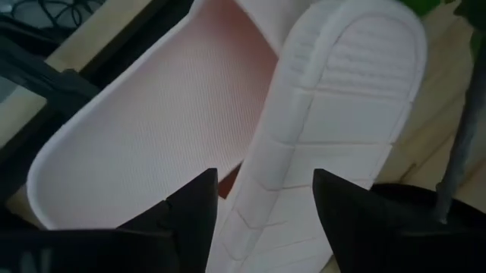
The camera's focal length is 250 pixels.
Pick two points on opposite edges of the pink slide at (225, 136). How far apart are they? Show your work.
True span ≈ 17.5 cm
Endpoints: (52, 136), (397, 136)
Apparent span = 397 - 52 = 345 px
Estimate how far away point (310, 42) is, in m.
0.095
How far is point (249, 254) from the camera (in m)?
0.139
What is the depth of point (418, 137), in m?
0.245
